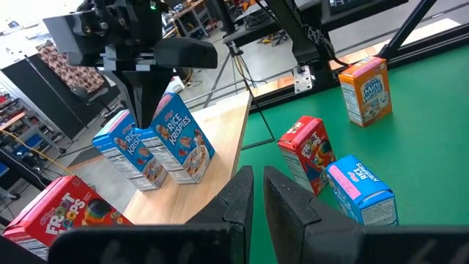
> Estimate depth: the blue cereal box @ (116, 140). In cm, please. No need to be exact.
Approx. 34 centimeters.
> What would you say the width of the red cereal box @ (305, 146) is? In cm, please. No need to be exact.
Approx. 8 centimeters.
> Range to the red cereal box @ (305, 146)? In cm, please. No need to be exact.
Approx. 37 centimeters.
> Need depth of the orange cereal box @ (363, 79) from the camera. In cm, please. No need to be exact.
Approx. 44 centimeters.
